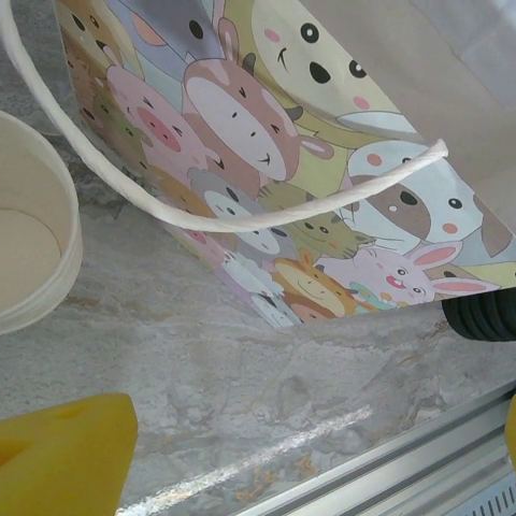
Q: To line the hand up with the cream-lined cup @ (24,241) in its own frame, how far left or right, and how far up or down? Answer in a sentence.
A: Move the gripper 17.4 cm to the left and 2.5 cm down.
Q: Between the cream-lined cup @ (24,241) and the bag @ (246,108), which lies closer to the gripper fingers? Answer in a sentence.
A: Between the cream-lined cup @ (24,241) and the bag @ (246,108), the end effector is closest to the bag.
